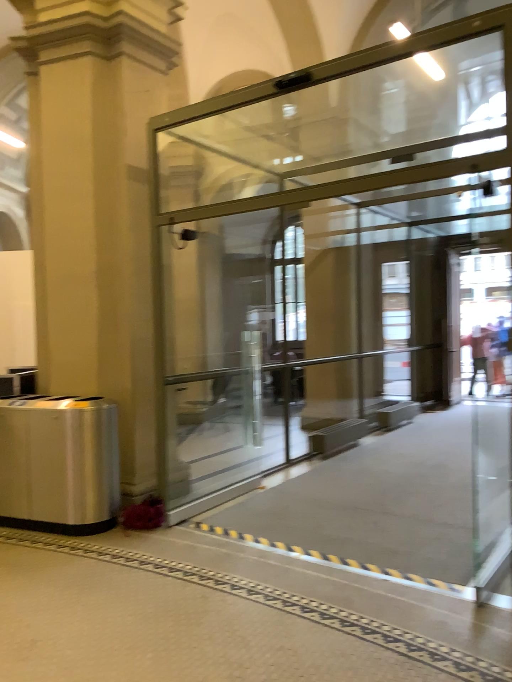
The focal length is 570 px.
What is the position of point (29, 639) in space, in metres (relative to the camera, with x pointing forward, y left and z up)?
(2.89, 1.16, -1.53)

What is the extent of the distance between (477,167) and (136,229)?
2.91 m

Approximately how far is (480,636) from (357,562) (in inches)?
39.2

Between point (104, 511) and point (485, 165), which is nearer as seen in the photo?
point (485, 165)

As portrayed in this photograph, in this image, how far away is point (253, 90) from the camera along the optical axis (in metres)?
4.17

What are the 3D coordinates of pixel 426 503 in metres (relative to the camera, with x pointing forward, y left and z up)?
(4.76, -1.42, -1.38)

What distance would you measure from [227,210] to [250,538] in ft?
8.02

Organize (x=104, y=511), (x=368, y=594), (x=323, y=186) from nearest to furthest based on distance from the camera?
(x=368, y=594) → (x=323, y=186) → (x=104, y=511)

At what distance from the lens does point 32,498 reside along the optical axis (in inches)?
176

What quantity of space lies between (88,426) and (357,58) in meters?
3.18

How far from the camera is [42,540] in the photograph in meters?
4.22

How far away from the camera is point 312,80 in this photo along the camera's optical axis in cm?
380

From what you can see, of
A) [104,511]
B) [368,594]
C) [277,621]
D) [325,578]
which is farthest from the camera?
[104,511]

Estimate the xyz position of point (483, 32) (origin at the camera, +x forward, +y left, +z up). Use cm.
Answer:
(313, -124, 169)

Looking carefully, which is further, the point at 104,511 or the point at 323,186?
the point at 104,511

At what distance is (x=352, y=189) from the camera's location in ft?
12.0

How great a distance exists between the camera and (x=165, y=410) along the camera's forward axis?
4730 millimetres

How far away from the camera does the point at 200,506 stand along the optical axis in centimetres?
494

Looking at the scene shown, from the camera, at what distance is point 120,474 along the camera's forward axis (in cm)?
495

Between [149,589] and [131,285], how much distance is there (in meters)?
2.55

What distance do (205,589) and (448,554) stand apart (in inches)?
64.4

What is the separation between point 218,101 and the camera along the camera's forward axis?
4.30 metres

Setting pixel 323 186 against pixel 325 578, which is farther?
pixel 323 186
